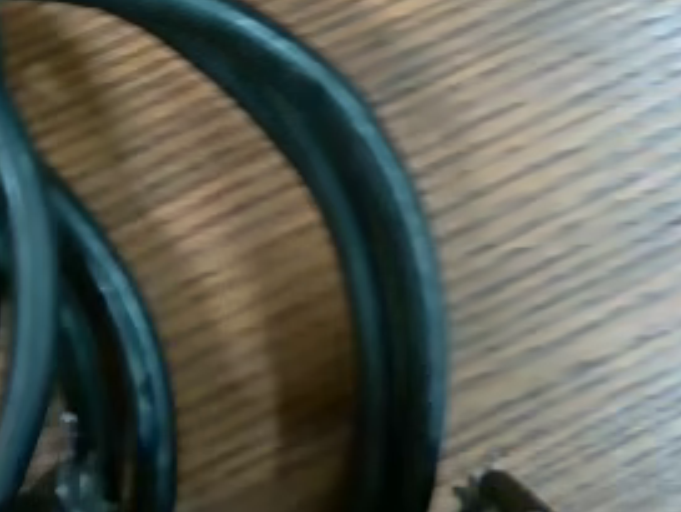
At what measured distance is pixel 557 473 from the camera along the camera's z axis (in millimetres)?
119

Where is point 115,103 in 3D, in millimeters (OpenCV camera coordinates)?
(-28, -19, 100)

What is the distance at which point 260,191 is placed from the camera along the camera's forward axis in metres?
0.105

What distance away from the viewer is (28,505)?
78 mm

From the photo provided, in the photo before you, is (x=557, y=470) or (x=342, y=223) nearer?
(x=342, y=223)

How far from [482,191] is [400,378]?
1.14 inches

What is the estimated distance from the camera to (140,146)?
0.332ft

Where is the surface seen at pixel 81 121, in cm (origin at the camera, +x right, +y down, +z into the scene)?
(-3.3, -1.7, 9.9)

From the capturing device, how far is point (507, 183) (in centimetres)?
11.2

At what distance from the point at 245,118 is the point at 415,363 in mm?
37

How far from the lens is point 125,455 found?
98 mm

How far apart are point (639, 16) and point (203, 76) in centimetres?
6.1

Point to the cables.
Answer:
(360,193)

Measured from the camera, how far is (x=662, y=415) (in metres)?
0.121

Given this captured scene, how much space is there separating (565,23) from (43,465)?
90 millimetres

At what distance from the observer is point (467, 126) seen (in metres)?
0.110
